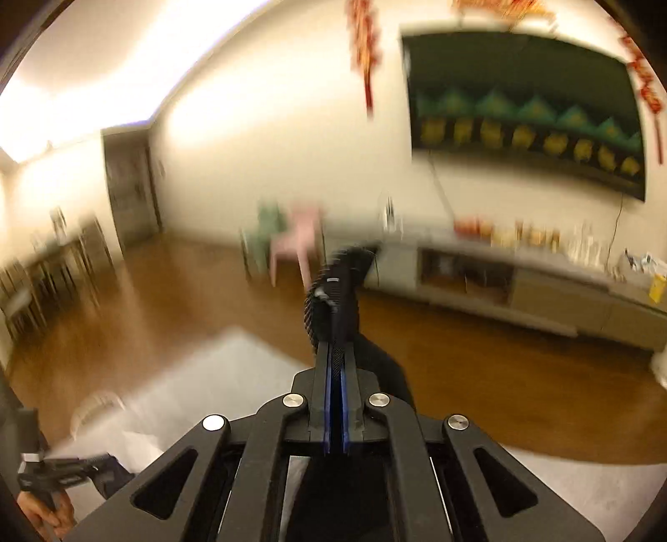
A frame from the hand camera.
Let me know the depth of the spot at pixel (480, 161). Round it.
122 cm.
Distance of the spot at pixel (384, 153) from the lens? Round it.
151 cm.
How far back from the lens is the spot at pixel (262, 69)? Round it.
156 cm.
I want to know how far the spot at pixel (461, 168) is from the camera. Round it.
130 cm.
Can you tell how far the spot at pixel (338, 183) is from the camera? Round it.
180 cm.
In the actual world, the spot at pixel (408, 211) is how far from the spot at pixel (382, 268)? Round it.
45 cm.
Give me the range from the camera to the spot at pixel (408, 211). Round it.
163 cm.
